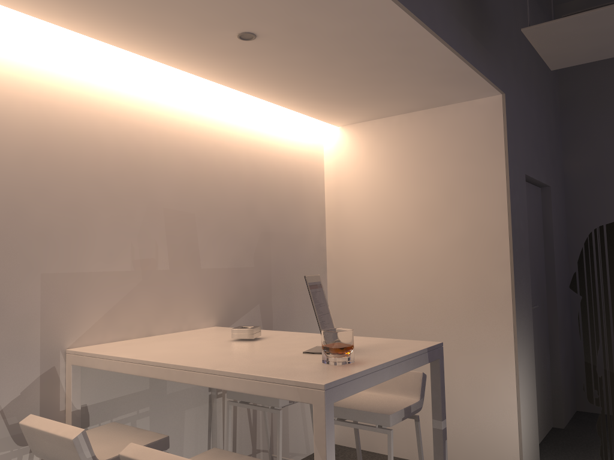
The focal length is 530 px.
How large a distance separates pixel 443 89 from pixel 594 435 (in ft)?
10.3

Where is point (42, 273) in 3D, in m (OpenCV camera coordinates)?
(-1.24, 0.20, 2.49)

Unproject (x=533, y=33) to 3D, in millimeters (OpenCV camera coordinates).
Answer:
(1135, -988, 2667)

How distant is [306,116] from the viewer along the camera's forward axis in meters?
4.32

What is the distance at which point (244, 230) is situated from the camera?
3.64 meters

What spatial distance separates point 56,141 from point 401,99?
7.33ft

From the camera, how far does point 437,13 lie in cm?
268

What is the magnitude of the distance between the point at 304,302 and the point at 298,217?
666 mm

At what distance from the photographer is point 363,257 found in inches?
167

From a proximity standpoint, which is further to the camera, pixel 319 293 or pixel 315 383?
pixel 319 293

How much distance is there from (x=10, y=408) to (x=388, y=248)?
2699mm

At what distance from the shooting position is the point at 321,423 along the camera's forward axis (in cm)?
169

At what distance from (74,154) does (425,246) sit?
2.46 m

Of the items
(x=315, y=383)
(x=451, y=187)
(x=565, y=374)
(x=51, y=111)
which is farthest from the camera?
(x=565, y=374)

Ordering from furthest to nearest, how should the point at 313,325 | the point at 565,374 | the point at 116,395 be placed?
the point at 565,374 > the point at 313,325 > the point at 116,395

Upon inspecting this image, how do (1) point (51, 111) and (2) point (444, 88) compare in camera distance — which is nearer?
(1) point (51, 111)

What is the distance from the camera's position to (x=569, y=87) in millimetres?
5237

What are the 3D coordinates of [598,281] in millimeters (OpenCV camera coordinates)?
(1189, 212, 2171)

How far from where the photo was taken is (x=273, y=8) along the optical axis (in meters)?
2.35

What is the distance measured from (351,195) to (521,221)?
1.30 metres

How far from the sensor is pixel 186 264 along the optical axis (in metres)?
3.20

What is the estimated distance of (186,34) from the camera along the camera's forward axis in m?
2.58

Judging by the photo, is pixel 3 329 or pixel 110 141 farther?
pixel 110 141
